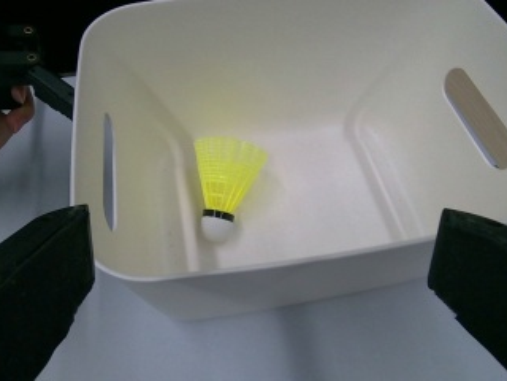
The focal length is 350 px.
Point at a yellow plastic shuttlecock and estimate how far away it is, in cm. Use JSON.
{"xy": [230, 157], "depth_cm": 27.8}
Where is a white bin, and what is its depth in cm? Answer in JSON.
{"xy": [311, 76], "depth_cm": 30.6}
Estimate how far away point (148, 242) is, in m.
0.273
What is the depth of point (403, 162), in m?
0.319
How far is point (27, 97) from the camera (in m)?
0.245
